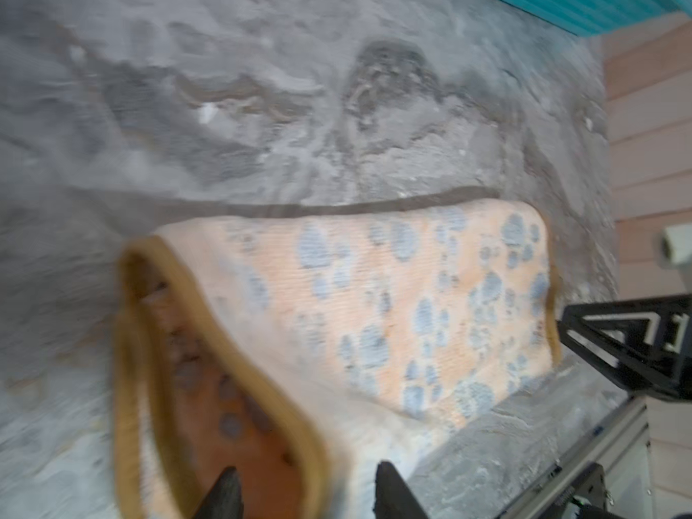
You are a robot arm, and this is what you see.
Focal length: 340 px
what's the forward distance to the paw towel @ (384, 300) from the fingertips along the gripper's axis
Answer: 13.7 cm.
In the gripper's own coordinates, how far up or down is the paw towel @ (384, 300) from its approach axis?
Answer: Down: 2.2 cm.
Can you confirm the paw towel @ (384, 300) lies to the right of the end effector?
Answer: Yep.
